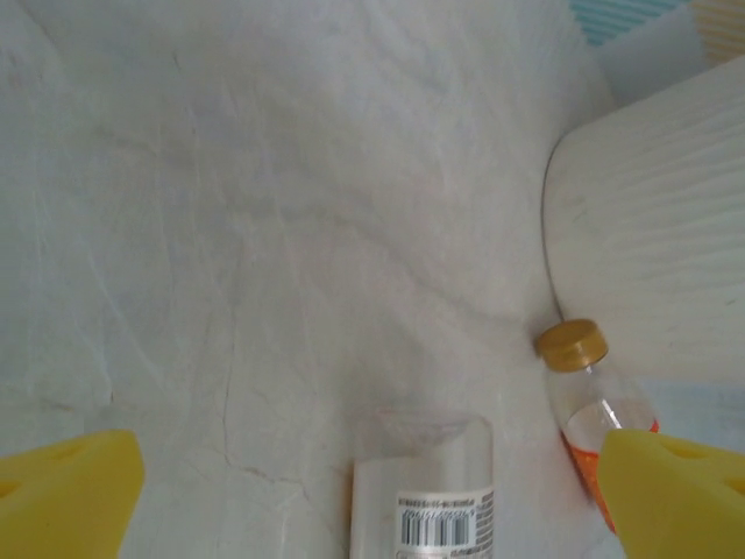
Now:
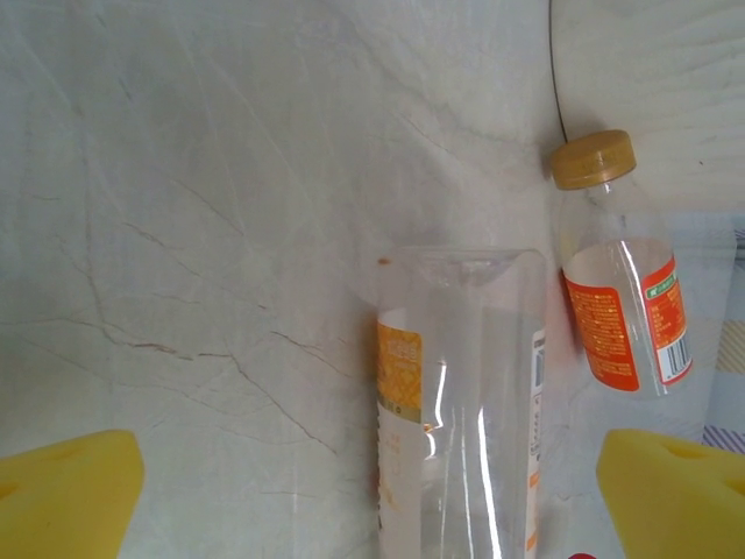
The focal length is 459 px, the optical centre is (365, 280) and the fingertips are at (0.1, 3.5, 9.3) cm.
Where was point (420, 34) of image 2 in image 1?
[443, 251]
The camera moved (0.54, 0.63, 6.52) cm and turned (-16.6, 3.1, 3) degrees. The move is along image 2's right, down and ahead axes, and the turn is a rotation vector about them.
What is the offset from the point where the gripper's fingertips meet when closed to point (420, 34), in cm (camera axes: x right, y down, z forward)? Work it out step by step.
In image 1: (443, 251)
Lens distortion: small
With the camera's turn undone = (443, 251) rotated by (16.6, -3.1, -3) degrees = (416, 108)
Parallax in y = 108 - 34 = 74 px
Pixels from centre = 108 - 280 = -172 px
Depth = (focal length × move down - pixels from centre × move ahead) / parallax = (459 × 0.63 - (-172) × 6.52) / 74 = (289.17 - (-1121.44)) / 74 = 1410.61 / 74 = 19.1 cm
Right of the camera ≈ 2.3 cm
Down from the camera ≈ -10.4 cm
From the fingertips = (right, down, depth) - fingertips = (2.3, -10.4, 19.1) - (0.1, 3.5, 9.3) = (2.2, -13.9, 9.8) cm
Between the fingers? no
